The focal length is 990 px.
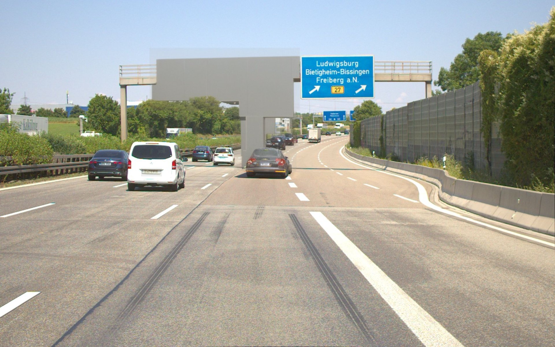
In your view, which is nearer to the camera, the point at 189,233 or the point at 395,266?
the point at 395,266

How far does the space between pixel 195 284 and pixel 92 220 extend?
1096cm

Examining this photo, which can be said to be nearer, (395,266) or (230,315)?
(230,315)

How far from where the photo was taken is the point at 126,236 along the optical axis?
17.7m

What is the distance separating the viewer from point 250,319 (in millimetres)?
9359

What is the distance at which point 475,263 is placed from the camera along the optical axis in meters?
14.2

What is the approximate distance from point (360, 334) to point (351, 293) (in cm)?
246

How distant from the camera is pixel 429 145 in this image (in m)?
78.2

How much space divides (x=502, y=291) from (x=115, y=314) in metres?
4.54

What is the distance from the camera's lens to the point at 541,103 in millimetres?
25774

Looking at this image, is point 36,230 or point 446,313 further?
point 36,230

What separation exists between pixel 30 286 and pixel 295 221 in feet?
38.3

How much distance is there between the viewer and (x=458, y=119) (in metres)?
64.0

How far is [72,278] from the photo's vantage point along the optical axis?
39.2 feet

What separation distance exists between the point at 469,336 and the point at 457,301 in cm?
196

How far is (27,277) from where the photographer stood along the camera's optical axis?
12.2 meters

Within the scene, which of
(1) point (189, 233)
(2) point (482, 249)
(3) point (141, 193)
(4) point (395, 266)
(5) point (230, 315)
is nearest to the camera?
(5) point (230, 315)

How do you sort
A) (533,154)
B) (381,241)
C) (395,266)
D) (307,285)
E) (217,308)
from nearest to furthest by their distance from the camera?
(217,308) < (307,285) < (395,266) < (381,241) < (533,154)

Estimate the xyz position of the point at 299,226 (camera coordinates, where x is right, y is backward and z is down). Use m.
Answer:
(0.50, -20.98, 1.19)

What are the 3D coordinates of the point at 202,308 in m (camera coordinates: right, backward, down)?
(-0.74, -9.94, 1.38)

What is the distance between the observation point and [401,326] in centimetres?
902

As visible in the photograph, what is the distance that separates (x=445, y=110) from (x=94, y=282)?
60429mm

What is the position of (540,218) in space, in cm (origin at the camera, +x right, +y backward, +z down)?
(576, -2153, 105)
